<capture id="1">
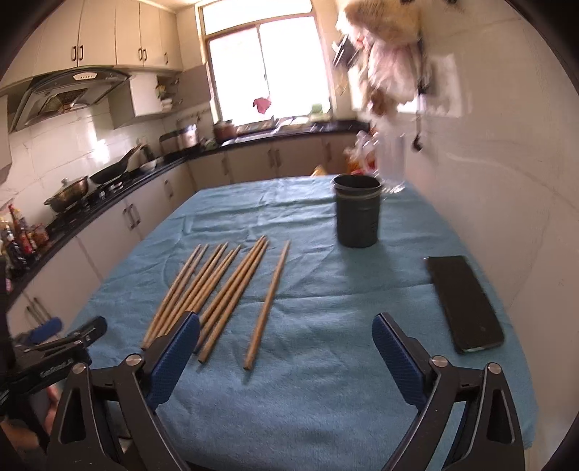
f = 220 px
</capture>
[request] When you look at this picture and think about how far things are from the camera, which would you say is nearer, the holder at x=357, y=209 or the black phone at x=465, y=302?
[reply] The black phone
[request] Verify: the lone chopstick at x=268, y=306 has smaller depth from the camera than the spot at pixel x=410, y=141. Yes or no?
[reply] Yes
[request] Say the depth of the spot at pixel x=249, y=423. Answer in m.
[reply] Roughly 0.149 meters
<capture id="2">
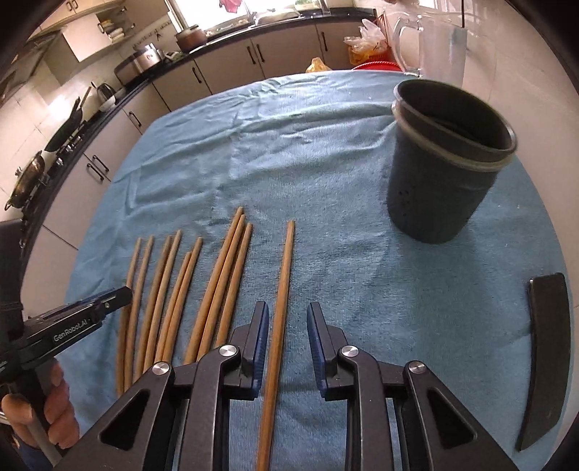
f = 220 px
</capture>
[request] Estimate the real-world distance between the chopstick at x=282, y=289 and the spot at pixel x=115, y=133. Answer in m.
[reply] Roughly 1.283 meters
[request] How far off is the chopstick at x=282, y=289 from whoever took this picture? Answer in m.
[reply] Roughly 0.158 meters
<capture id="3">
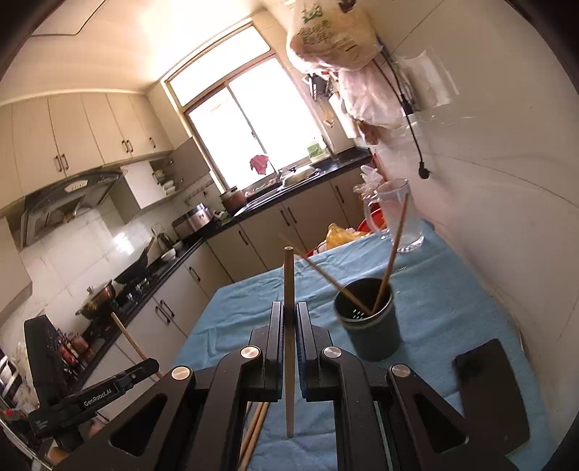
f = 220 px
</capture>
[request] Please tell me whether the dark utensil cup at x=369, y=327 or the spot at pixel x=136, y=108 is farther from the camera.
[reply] The spot at pixel x=136, y=108
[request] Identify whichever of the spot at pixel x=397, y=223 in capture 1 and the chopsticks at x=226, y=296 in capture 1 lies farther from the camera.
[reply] The spot at pixel x=397, y=223 in capture 1
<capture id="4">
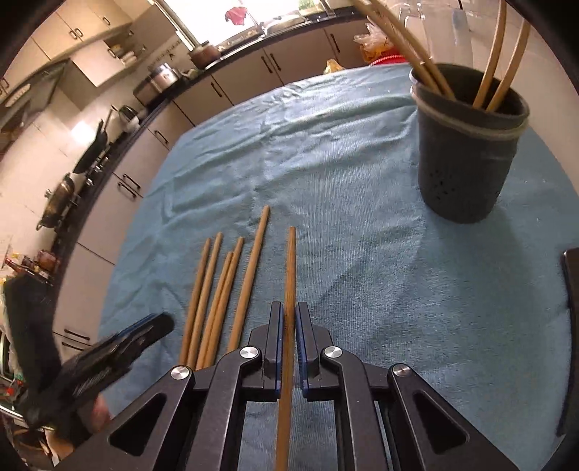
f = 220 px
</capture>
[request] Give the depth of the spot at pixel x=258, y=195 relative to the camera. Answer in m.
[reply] Roughly 0.234 meters
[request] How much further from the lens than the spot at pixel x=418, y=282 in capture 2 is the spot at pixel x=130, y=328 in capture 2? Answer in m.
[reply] Roughly 0.035 meters
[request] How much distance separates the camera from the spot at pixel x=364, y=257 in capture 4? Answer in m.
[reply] Roughly 0.156 meters
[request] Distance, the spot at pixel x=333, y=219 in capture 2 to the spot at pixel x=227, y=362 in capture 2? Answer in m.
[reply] Roughly 0.140 meters
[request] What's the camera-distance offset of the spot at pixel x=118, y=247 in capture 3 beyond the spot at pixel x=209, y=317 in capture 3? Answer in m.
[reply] Roughly 0.841 meters
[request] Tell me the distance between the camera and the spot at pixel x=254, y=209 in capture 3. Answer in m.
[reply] Roughly 1.584 meters
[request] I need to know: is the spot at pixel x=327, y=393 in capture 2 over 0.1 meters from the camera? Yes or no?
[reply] No
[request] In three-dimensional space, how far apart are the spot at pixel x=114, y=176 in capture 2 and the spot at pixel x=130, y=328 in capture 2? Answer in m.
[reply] Roughly 0.347 meters
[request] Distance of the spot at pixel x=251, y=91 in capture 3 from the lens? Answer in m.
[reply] Roughly 1.707 meters
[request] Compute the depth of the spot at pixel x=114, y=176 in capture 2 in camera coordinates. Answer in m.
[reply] Roughly 0.340 meters
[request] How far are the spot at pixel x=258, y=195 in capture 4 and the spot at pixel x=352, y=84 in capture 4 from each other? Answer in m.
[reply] Roughly 0.268 meters
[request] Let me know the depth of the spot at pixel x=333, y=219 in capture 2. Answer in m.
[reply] Roughly 0.178 meters
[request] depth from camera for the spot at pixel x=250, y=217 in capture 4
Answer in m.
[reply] Roughly 0.224 meters
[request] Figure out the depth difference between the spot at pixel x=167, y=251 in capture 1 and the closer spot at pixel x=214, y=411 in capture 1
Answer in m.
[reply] Roughly 0.256 meters
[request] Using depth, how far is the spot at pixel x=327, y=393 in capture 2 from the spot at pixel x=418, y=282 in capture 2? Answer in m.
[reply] Roughly 0.112 meters
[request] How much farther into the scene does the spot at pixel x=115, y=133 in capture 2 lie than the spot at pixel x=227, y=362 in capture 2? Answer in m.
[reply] Roughly 0.727 meters
